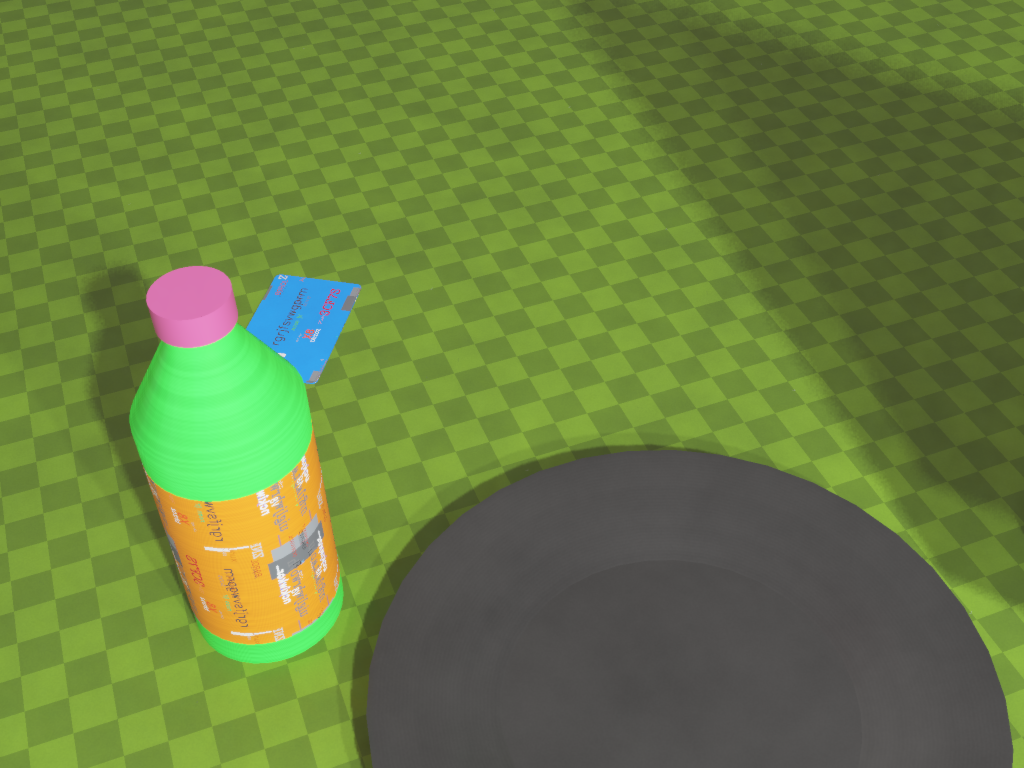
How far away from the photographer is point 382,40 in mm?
933

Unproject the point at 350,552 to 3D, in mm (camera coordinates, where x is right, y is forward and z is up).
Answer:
(-77, 577, -81)

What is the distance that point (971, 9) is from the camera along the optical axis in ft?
3.129

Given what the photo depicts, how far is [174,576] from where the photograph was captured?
1.866 feet

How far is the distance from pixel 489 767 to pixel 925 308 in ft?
1.248

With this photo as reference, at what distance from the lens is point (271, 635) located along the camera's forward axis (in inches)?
20.49

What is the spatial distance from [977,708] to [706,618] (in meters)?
0.117

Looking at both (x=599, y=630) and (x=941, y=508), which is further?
(x=941, y=508)

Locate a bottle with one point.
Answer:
[235, 474]

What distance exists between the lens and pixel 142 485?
610 mm

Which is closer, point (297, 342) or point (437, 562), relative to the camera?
point (437, 562)

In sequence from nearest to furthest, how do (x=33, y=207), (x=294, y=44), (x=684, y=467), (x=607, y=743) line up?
1. (x=607, y=743)
2. (x=684, y=467)
3. (x=33, y=207)
4. (x=294, y=44)

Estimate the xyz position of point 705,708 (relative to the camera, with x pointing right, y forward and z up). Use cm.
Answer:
(8.2, 51.0, -13.7)

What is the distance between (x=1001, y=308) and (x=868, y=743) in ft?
1.012

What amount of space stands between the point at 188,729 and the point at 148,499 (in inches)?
5.32

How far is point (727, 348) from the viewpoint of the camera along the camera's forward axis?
0.676 meters

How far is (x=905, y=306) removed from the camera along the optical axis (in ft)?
2.294

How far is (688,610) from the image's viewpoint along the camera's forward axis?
21.48 inches
